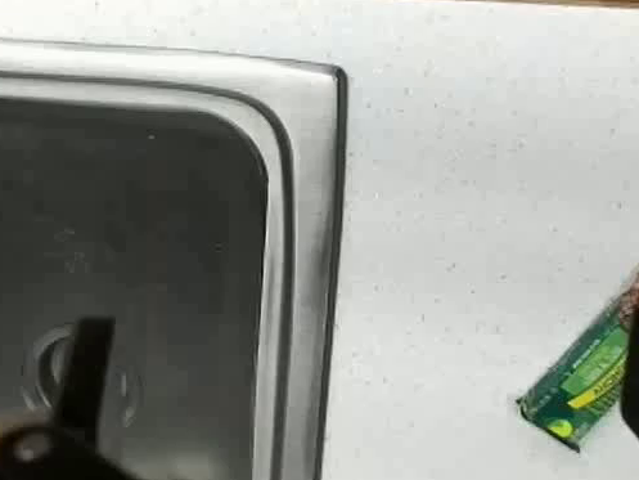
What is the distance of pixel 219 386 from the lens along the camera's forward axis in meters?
0.82

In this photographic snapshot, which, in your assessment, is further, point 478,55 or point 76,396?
point 478,55

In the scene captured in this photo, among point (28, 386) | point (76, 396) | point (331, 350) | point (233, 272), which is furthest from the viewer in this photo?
point (28, 386)

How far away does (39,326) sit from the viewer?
0.82 meters

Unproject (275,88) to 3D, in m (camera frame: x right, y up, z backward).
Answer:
(-0.029, 0.096, -0.594)

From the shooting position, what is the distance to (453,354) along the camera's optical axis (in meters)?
0.65

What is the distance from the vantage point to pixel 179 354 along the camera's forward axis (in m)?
0.81

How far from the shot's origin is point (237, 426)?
0.83 meters

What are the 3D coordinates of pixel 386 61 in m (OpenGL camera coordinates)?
(0.039, 0.109, -0.585)

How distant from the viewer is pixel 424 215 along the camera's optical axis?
2.019 feet

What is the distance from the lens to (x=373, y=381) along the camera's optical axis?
0.66 m

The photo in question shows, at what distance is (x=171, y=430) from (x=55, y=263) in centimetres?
18.5

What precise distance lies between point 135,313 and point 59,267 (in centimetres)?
7.8

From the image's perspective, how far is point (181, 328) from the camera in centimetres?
80.4

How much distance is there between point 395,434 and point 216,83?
0.899ft

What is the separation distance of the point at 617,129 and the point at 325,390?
254 mm

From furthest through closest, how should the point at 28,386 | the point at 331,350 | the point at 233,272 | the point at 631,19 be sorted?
the point at 28,386
the point at 233,272
the point at 331,350
the point at 631,19

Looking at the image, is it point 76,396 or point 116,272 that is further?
point 116,272

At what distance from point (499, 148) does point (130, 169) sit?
12.19 inches

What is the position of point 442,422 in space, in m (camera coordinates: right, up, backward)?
(0.083, -0.126, -0.664)

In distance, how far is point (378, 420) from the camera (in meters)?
0.67

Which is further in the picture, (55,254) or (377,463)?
(55,254)

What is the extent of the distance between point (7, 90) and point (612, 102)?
0.38m
